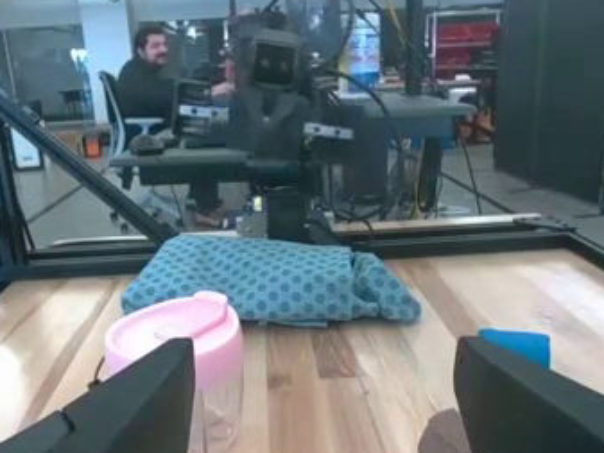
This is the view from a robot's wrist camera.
Locate any table and estimate the distance from the camera (inches).
Answer: (x=314, y=403), 17.5 inches
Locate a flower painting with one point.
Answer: This photo doesn't show any flower painting.
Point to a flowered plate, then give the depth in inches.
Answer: I don't see the flowered plate anywhere in the frame.
